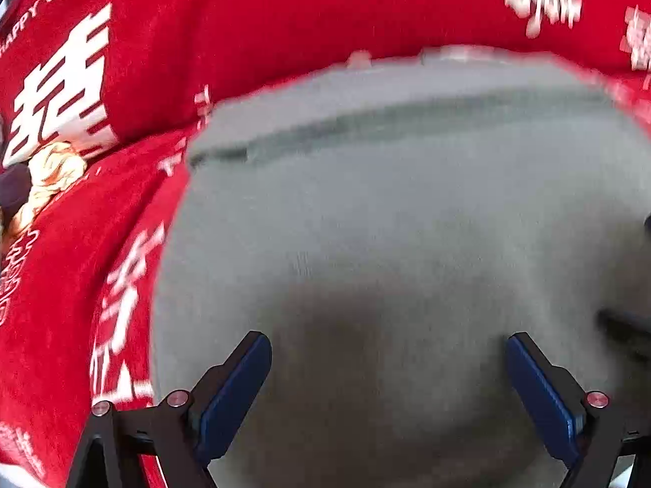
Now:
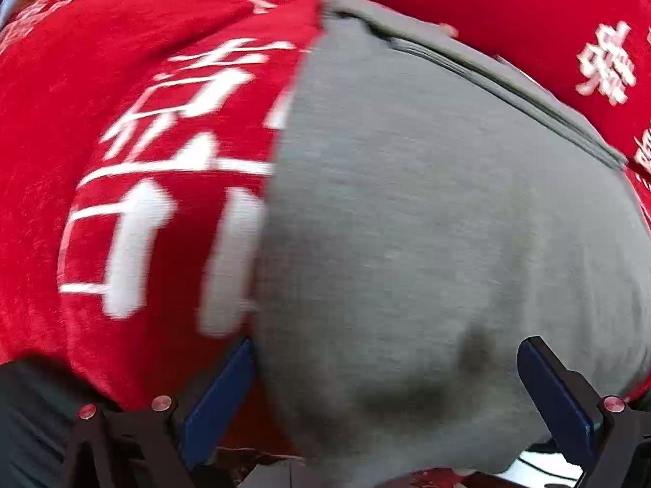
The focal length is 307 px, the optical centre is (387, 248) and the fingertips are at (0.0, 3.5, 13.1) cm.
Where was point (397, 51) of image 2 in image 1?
[252, 165]
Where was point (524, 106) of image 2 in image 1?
[422, 126]
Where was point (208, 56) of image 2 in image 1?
[122, 270]
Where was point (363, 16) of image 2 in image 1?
[208, 152]
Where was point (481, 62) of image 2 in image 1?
[348, 109]
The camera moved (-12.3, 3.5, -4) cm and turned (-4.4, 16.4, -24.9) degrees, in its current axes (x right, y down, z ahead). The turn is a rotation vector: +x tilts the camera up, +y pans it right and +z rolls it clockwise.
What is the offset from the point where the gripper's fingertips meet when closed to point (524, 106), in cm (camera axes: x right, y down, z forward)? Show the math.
Match in image 1: (422, 126)
Lens distortion: too large to triangulate
Estimated depth ≈ 25.0 cm
Right of the camera ≈ 13.1 cm
Down from the camera ≈ -13.6 cm
From the fingertips = (right, down, depth) - fingertips = (13.1, -13.6, 25.0) - (0.0, 3.5, 13.1) = (13.1, -17.1, 11.9) cm
Would closing now pinch that exact spot? no
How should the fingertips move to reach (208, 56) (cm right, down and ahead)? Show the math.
Match in image 1: (122, 270)
Lens distortion: too large to triangulate
Estimated depth ≈ 15.0 cm
Right of the camera ≈ -12.0 cm
Down from the camera ≈ -12.9 cm
From the fingertips = (right, down, depth) - fingertips = (-12.0, -12.9, 15.0) - (0.0, 3.5, 13.1) = (-12.0, -16.4, 1.9) cm
Would closing now pinch that exact spot? no
